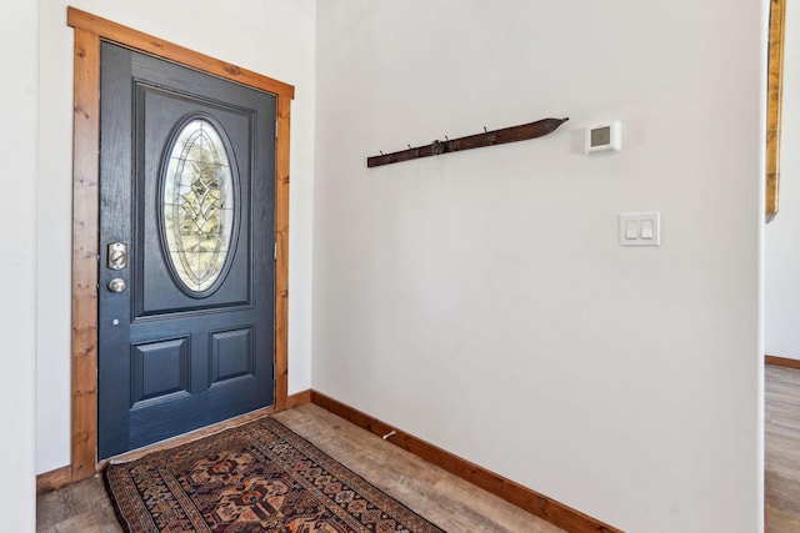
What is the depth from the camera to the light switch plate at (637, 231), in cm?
147.9
